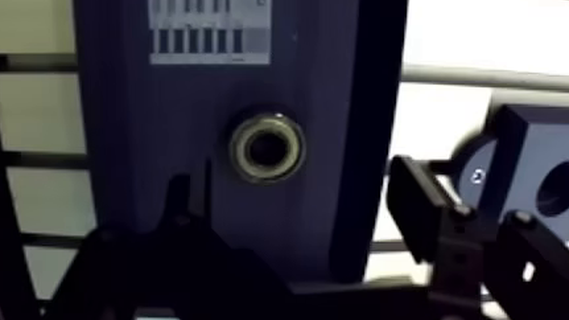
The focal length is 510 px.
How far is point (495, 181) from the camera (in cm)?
22.8
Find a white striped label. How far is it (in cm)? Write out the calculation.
Location: (209, 13)
Opposite edges: (149, 21), (271, 21)
Size in the image = 271 − 149 = 122 px
Physical size ≈ 5.0 cm
Depth = focal length × physical size ÷ size in the image = 510 × 5.0 ÷ 122 = 20.9 cm
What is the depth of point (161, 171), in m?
0.232
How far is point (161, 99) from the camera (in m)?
0.218
